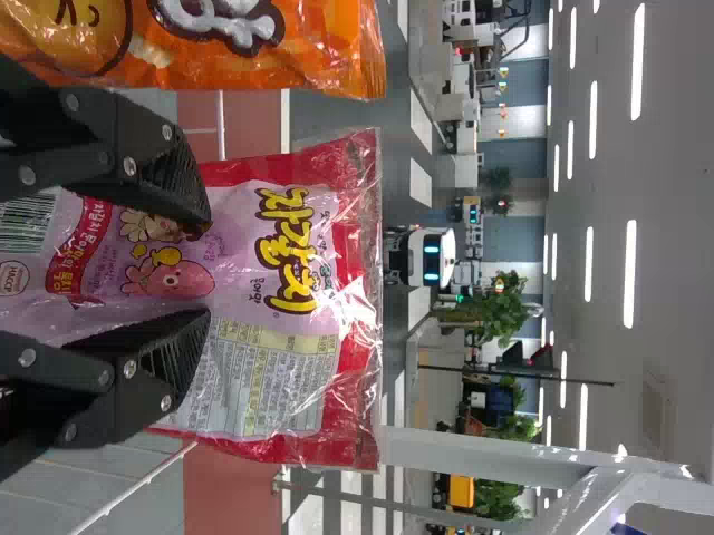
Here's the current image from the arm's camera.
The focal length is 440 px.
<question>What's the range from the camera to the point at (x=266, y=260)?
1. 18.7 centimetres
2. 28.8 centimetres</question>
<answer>1. 18.7 centimetres</answer>
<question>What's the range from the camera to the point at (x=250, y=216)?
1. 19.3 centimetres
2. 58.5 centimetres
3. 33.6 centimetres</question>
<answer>1. 19.3 centimetres</answer>
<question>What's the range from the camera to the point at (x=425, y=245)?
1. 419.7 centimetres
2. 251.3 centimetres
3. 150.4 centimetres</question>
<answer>1. 419.7 centimetres</answer>
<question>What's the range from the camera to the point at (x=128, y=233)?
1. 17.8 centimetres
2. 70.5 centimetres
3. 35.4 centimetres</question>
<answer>1. 17.8 centimetres</answer>
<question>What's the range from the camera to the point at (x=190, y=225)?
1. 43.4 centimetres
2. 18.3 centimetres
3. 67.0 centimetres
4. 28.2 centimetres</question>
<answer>2. 18.3 centimetres</answer>
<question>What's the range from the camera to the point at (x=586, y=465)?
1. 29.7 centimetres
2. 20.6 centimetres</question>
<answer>2. 20.6 centimetres</answer>
